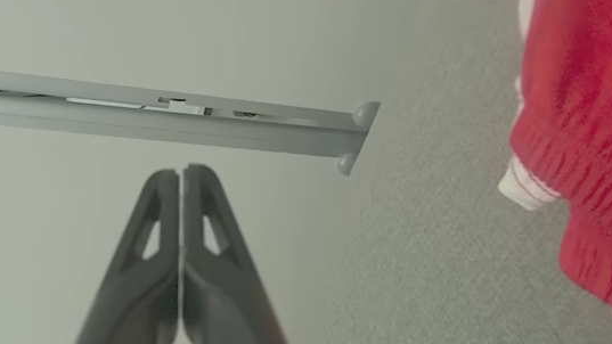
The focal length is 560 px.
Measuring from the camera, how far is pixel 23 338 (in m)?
0.943

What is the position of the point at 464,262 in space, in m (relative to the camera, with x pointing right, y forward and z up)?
(0.073, 0.295, -0.043)

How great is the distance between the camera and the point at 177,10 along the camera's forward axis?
621 millimetres

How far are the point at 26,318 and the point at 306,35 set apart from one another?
0.677 m

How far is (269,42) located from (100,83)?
21.5 centimetres

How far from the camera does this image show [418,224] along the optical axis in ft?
1.119

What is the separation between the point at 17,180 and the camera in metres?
0.723

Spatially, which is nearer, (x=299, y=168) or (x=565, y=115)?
(x=565, y=115)

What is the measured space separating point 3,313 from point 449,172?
85.8cm

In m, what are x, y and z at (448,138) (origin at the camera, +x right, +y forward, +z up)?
(0.073, 0.322, 0.018)

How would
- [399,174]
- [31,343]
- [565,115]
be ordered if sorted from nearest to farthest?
1. [565,115]
2. [399,174]
3. [31,343]

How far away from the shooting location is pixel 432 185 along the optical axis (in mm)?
331

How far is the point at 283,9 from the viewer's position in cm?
64.6

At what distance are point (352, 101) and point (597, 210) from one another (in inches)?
24.15

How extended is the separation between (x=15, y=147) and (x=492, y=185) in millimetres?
621

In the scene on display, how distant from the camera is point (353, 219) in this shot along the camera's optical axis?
43.6 centimetres

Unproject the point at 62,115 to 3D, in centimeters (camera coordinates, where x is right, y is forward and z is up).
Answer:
(-31.2, 67.5, 7.1)

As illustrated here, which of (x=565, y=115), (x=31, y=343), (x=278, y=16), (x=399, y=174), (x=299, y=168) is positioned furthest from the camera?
(x=31, y=343)

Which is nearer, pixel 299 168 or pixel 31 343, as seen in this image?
pixel 299 168

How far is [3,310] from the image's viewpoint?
0.888 metres

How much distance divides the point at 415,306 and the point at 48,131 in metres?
0.542

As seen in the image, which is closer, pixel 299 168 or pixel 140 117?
pixel 140 117

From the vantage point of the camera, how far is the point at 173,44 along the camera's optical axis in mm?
648
